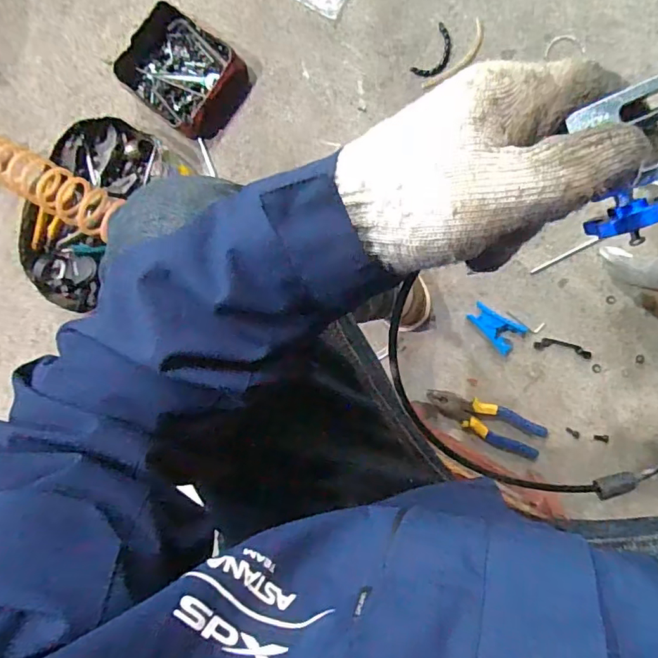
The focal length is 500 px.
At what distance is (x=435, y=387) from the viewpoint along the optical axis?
0.813 m

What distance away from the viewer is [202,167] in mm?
831

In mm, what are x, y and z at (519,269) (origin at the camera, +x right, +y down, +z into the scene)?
(300, -93, 761)

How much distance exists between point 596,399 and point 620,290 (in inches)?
6.74

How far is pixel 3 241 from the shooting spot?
953mm

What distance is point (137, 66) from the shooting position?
0.812 metres

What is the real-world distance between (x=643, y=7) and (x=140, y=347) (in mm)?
834

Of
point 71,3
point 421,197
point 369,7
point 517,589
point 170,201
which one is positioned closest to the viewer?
point 421,197

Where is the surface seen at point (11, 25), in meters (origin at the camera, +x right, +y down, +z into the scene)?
(-0.516, -0.500, 0.867)

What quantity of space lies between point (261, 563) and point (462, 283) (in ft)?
2.027

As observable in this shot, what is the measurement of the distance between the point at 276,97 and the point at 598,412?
706 mm

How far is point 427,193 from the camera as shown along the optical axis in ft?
0.625

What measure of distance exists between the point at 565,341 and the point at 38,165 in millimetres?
851

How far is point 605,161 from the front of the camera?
0.179 meters

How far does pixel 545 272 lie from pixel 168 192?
1.983 ft

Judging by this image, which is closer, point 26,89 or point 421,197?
point 421,197

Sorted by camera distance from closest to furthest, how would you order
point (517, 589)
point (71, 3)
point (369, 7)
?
point (517, 589) < point (369, 7) < point (71, 3)

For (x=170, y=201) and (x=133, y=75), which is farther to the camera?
(x=133, y=75)

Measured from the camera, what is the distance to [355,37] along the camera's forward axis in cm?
76.7

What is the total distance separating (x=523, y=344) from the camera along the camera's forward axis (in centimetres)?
76.1

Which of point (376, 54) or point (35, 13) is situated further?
point (35, 13)

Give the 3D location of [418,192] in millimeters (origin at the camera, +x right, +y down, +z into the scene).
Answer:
(35, -53, 193)

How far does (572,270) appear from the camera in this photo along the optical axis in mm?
738
